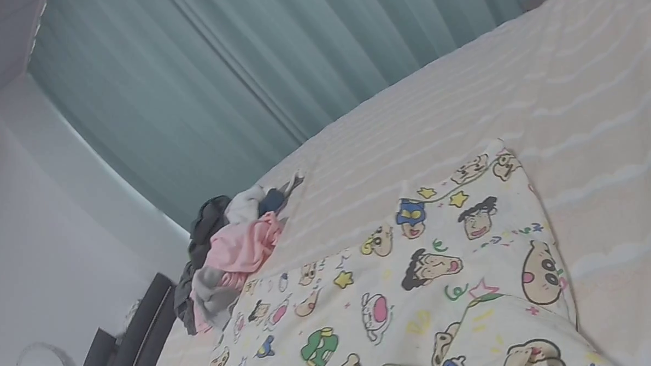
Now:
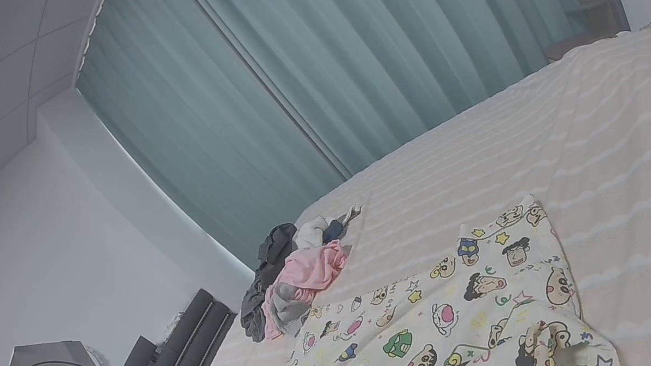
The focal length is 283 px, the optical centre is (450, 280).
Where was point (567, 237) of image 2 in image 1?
[552, 196]
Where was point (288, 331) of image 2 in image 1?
[216, 323]
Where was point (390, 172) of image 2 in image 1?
[342, 132]
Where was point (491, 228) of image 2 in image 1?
[445, 186]
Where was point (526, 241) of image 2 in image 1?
[492, 201]
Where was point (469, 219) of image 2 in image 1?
[417, 177]
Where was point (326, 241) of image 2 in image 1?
[260, 214]
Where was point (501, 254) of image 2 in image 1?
[457, 222]
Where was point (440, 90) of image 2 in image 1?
[407, 49]
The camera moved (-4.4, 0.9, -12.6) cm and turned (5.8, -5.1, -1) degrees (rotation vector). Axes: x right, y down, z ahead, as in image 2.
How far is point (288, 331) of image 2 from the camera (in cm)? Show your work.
In image 1: (216, 323)
Lens distortion: too large to triangulate
Estimated depth: about 65.4 cm
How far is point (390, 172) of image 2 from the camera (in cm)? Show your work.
In image 1: (342, 132)
Lens distortion: too large to triangulate
Estimated depth: about 110.3 cm
